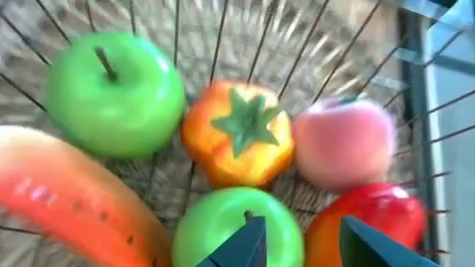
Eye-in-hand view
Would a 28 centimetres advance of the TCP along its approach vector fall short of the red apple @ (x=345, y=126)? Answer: No.
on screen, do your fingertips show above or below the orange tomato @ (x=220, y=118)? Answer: The fingertips appear below the orange tomato @ (x=220, y=118) in the photo.
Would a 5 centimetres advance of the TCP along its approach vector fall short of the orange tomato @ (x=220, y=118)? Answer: Yes.
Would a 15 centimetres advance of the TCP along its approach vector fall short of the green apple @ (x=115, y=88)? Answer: No.
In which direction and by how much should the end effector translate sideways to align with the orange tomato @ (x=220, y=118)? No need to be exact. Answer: About 4 centimetres to the left, I think.
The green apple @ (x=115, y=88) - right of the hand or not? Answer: No.
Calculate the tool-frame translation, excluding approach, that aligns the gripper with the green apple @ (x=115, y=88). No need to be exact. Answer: Shift 10 centimetres to the left and 4 centimetres up.
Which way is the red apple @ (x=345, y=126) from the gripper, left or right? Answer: Right, I think.
